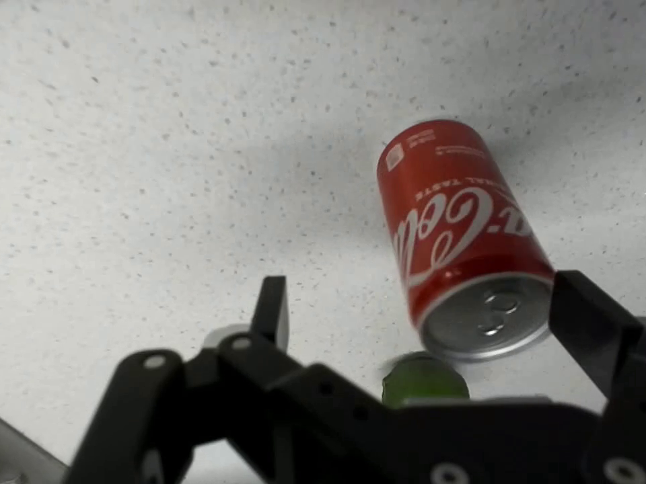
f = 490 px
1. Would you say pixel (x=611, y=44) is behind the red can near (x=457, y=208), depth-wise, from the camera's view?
yep
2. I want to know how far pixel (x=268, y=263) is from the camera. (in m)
0.299 meters
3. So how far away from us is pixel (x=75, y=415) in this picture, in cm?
40.3 centimeters
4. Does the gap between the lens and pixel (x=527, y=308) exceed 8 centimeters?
yep
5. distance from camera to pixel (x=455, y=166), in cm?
20.1 centimeters
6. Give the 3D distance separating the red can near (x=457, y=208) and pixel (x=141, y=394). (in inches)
5.1 inches
